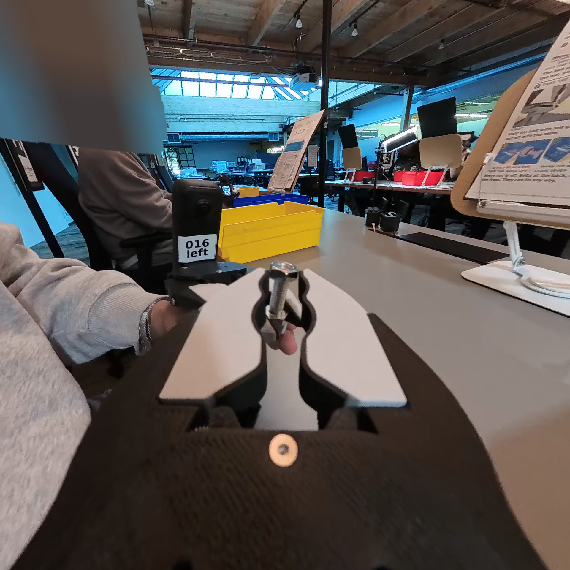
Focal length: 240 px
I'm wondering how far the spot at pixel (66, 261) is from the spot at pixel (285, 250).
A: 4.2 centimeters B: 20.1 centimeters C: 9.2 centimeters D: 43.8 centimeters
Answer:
D
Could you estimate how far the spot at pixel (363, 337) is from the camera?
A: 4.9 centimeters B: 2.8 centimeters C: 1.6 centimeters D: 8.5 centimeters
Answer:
D
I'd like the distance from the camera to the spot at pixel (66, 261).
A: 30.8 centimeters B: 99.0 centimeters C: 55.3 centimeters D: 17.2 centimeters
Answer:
A
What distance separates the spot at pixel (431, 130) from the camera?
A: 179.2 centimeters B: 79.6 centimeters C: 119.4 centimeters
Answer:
A
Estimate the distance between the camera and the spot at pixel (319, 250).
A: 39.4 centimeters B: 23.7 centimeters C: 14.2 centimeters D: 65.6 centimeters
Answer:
D
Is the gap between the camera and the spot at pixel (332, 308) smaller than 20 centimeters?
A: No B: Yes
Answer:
B
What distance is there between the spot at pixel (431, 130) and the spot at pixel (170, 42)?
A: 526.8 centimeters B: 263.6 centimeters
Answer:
A
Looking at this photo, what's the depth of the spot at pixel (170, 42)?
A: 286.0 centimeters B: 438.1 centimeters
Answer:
B
